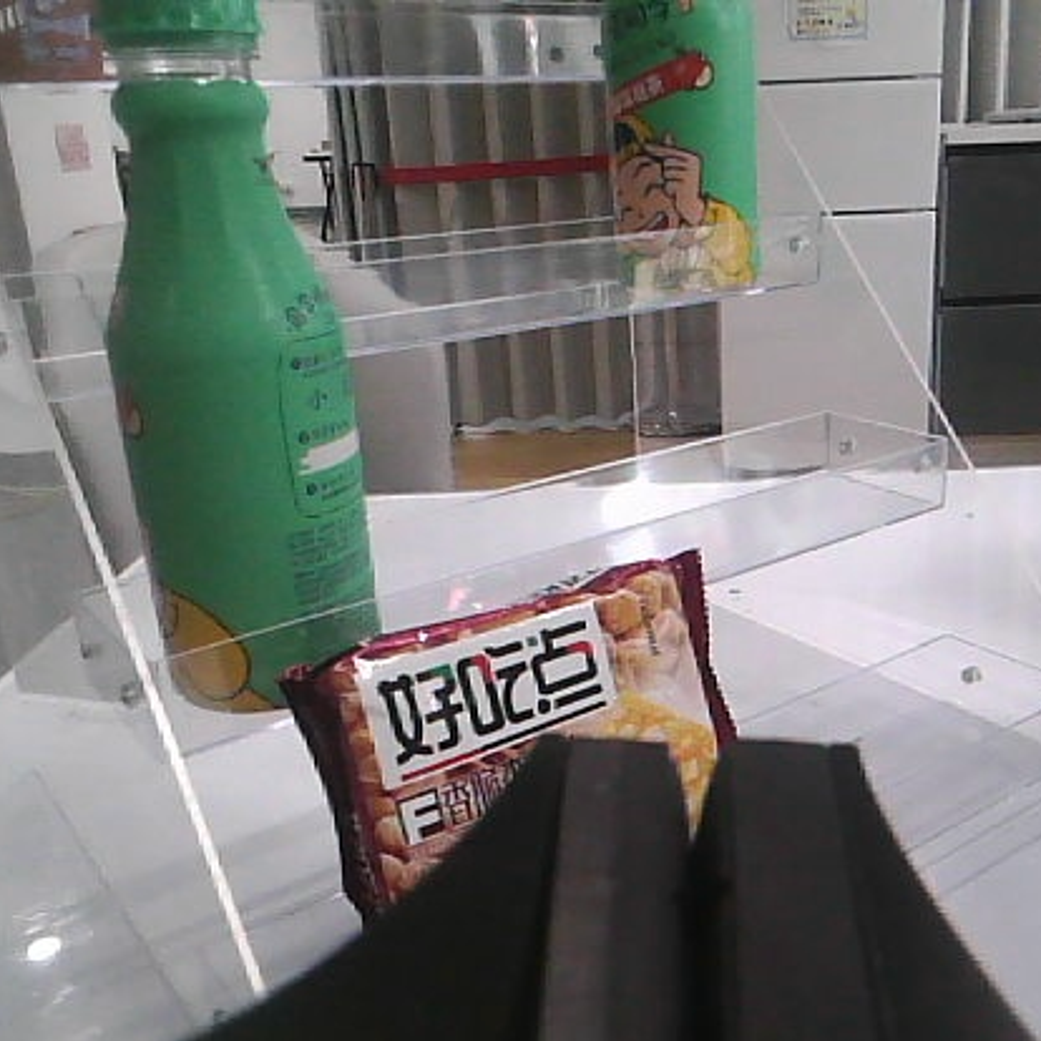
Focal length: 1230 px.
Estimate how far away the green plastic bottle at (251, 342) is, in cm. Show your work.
Actual size ≈ 6.2 cm
Endpoints: (111, 368), (338, 327)
Size in pixels = √((338 - 111)² + (368 - 327)²) = 231 px
Depth = focal length × actual size / size in pixels = 1230 × 6.2 / 231 = 33.0 cm
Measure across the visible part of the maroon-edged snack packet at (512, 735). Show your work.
Actual size ≈ 13.0 cm
Endpoints: (324, 789), (714, 679)
Size in pixels = √((714 - 324)² + (789 - 679)²) = 405 px
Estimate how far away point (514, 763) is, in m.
0.366
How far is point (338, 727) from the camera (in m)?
0.340
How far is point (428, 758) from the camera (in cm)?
35.0
